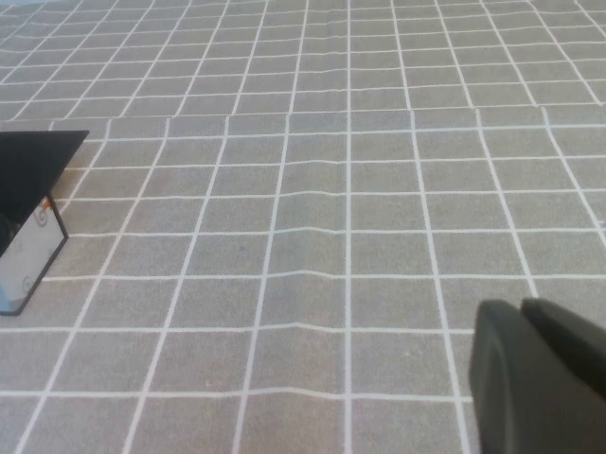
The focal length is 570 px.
Estimate depth: the spot at pixel 177,397. Answer in a sentence. The camera is 0.271 m from the spot at pixel 177,397.
The spot at pixel 164,397 — depth? Tell me briefly. 0.271 m.
The spot at pixel 114,37 is how far from the camera? Answer in a sentence. The spot at pixel 114,37 sits about 0.663 m away.
Looking at this photo, what's the depth of the spot at pixel 382,352? Tell me briefly. Close to 0.286 m.
Tell me the distance between the spot at pixel 568,287 and the spot at pixel 559,80. Answer in a sentence. My estimate is 0.276 m.
Looking at this photo, what's the depth of the spot at pixel 559,80? Tell me briefly. About 0.518 m from the camera.
